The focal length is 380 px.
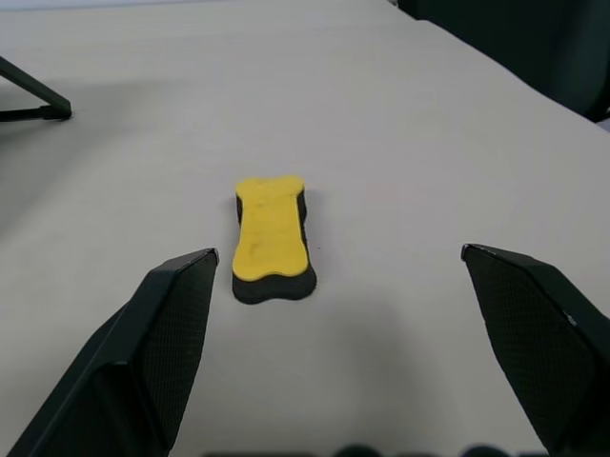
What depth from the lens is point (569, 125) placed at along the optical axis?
28.7cm

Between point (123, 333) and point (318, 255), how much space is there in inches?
4.94

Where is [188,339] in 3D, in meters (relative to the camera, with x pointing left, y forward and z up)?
(0.024, 0.080, -0.024)

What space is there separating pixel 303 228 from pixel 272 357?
6.6 cm

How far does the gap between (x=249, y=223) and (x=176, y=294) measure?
0.097 m

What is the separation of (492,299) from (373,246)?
0.097 meters

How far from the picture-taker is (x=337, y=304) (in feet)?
0.531

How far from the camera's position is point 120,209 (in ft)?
0.682

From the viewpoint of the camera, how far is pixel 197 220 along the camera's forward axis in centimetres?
20.3

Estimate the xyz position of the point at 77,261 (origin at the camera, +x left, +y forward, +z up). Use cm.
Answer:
(10.8, 18.2, -1.6)

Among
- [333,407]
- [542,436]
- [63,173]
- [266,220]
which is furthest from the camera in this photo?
[63,173]

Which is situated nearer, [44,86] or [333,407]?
[333,407]

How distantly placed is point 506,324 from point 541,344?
13 mm

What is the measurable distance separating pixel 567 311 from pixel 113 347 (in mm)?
78

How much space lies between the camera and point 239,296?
0.158m

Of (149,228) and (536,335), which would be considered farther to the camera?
(149,228)

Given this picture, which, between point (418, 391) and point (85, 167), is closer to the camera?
point (418, 391)

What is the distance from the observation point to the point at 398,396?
0.129m

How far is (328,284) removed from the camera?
17.0 cm

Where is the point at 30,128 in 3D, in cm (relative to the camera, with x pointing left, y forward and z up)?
(19.7, 27.1, 7.3)

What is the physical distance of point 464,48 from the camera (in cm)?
42.1

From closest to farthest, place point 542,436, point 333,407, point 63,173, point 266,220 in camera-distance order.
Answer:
point 542,436, point 333,407, point 266,220, point 63,173

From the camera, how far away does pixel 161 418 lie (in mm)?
66
